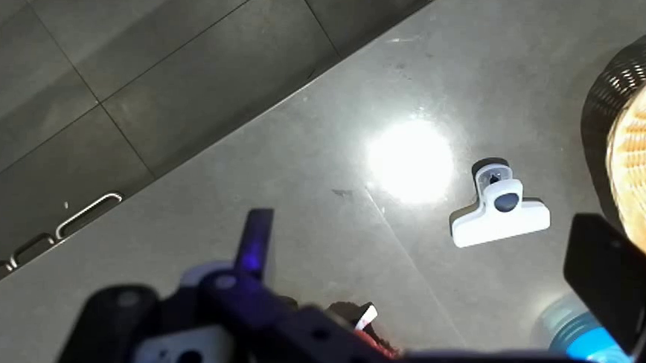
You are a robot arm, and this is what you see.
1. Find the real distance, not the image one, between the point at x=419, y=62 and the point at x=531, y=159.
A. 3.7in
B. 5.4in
B.
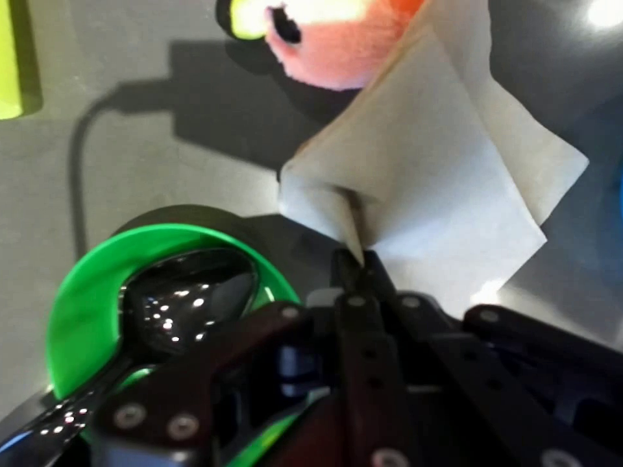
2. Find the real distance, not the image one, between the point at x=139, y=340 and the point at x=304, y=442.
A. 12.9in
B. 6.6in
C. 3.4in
B.
